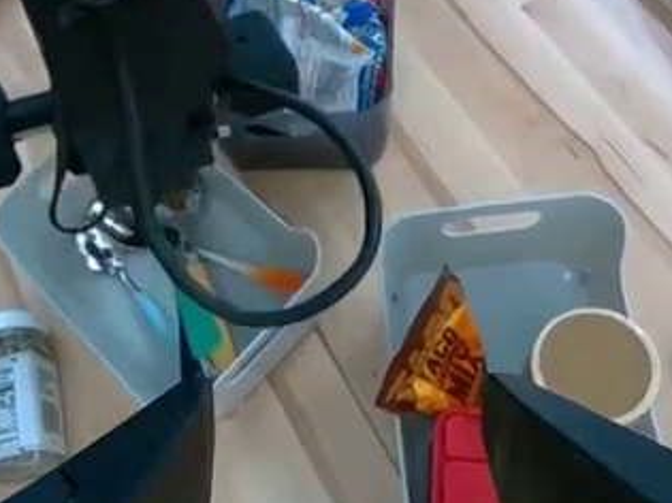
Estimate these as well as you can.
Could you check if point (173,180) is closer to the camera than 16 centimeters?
No

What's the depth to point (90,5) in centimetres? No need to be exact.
22 centimeters

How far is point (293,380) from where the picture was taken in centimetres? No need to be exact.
46 centimeters

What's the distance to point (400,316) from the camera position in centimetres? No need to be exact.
46 centimeters

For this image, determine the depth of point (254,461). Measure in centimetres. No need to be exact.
44 centimeters

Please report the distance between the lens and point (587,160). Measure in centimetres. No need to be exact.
50 centimeters

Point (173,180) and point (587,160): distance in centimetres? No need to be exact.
31 centimeters

